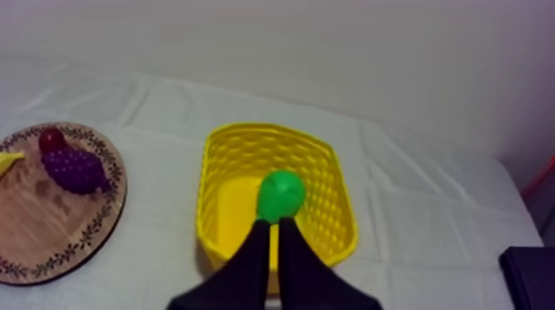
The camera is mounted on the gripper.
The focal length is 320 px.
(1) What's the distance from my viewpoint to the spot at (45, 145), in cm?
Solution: 39.5 cm, roughly.
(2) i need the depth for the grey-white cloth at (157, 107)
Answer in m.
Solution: I'd say 0.563 m.
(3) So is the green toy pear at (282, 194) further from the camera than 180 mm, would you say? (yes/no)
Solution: Yes.
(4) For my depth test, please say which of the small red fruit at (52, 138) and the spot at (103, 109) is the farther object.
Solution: That would be the spot at (103, 109).
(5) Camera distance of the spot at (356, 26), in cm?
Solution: The spot at (356, 26) sits about 57.2 cm away.
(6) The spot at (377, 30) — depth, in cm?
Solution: Roughly 57.5 cm from the viewpoint.
